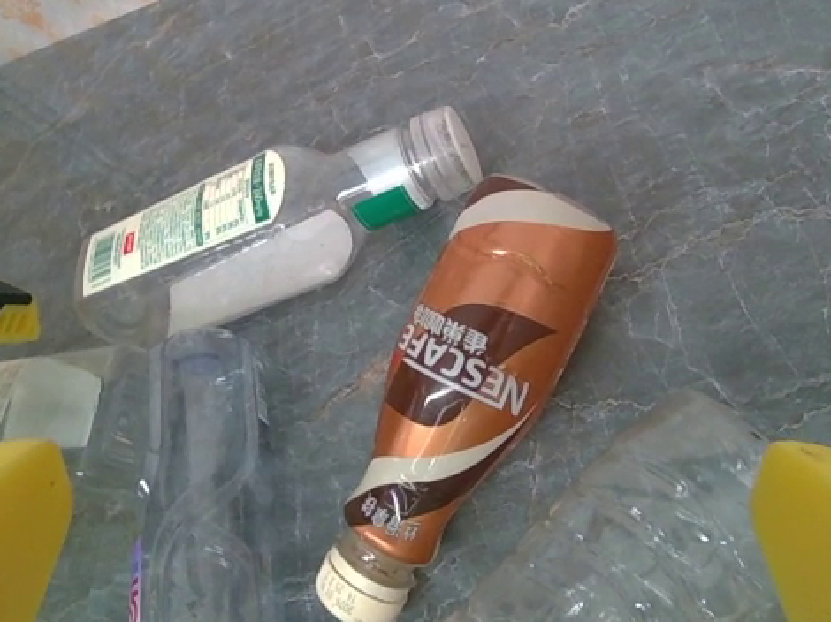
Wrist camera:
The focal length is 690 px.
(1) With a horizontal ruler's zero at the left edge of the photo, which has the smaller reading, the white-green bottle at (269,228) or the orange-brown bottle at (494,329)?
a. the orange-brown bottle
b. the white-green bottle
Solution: b
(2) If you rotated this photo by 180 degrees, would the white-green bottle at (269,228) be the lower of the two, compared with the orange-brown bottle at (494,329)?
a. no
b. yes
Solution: b
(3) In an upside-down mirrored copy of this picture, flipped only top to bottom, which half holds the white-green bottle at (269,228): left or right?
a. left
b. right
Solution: a
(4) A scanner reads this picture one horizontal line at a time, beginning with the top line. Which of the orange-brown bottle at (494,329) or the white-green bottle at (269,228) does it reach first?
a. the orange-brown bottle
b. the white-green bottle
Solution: b
